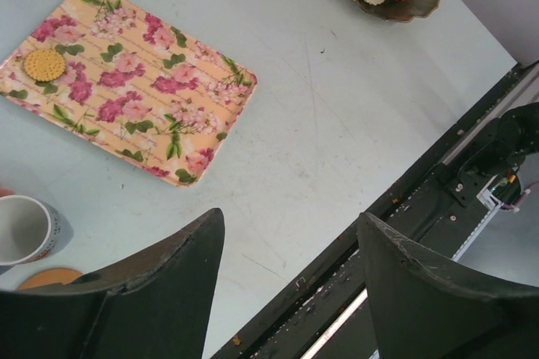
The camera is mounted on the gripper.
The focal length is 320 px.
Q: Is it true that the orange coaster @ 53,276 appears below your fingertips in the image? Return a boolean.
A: true
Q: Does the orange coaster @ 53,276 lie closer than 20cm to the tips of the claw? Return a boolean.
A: false
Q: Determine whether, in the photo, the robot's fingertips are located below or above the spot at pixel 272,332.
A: above
